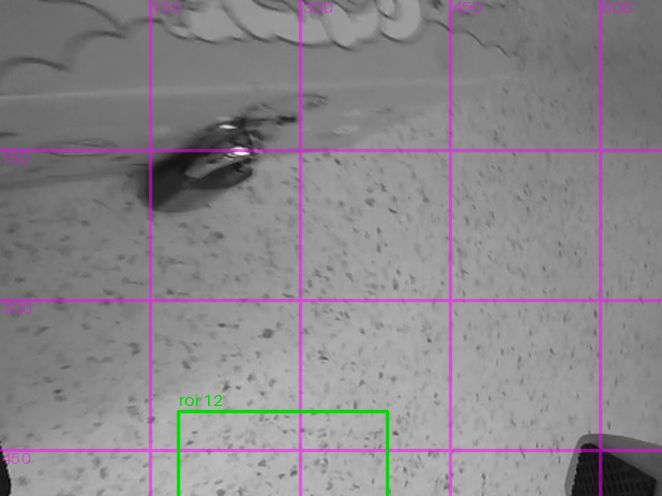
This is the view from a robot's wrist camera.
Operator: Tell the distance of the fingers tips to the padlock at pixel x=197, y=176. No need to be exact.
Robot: I'd put it at 86 millimeters.
